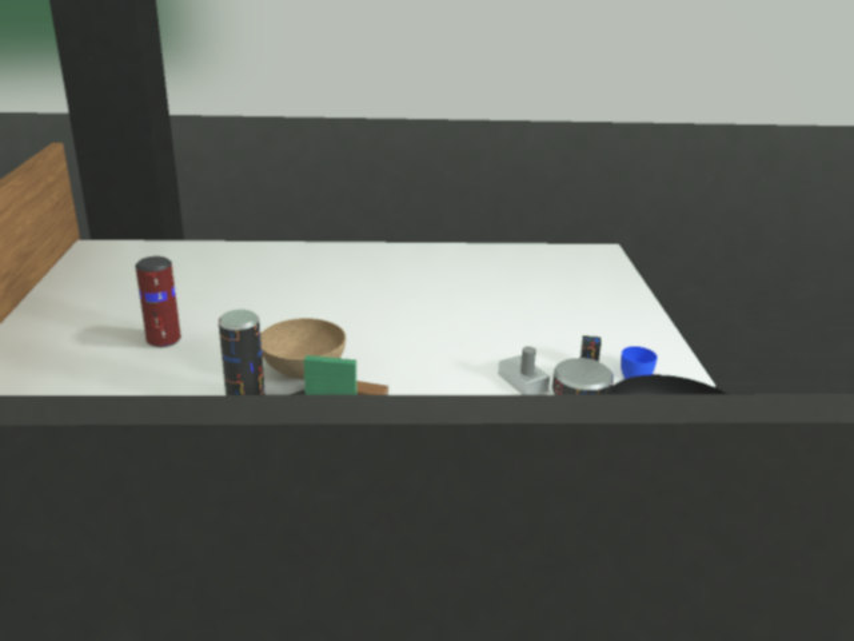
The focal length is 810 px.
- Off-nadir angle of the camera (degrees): 63
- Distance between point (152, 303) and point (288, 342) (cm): 21.0
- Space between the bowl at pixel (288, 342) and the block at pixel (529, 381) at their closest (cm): 22.6
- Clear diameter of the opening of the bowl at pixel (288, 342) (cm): 12.2
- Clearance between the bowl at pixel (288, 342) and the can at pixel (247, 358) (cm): 2.3
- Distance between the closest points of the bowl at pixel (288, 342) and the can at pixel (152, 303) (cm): 15.5
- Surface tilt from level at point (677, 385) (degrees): 83
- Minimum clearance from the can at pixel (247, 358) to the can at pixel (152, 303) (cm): 18.5
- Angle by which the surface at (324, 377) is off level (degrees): 90
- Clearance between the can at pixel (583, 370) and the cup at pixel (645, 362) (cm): 3.1
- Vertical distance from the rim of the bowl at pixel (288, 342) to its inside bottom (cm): 4.9
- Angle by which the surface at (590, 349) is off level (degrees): 89
